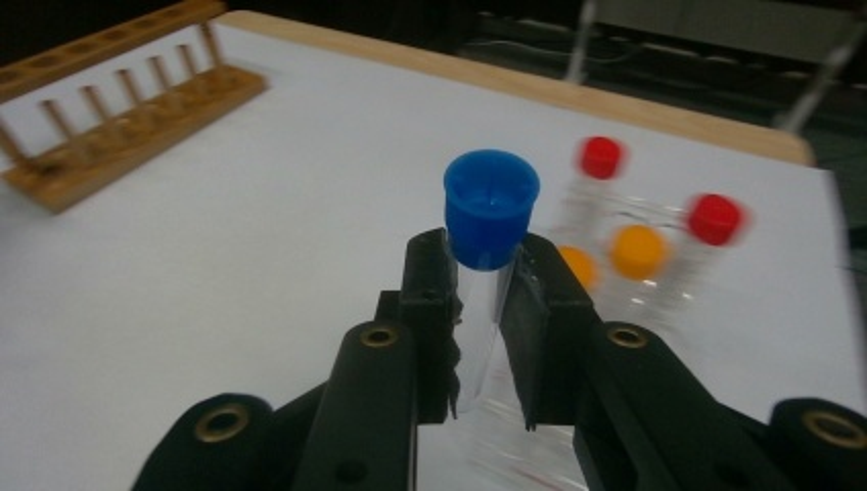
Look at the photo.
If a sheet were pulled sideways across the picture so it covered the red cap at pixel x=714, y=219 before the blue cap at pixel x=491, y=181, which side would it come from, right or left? right
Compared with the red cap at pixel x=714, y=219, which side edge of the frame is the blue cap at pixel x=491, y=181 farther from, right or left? right
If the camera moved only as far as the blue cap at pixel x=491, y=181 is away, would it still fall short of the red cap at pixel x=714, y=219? yes
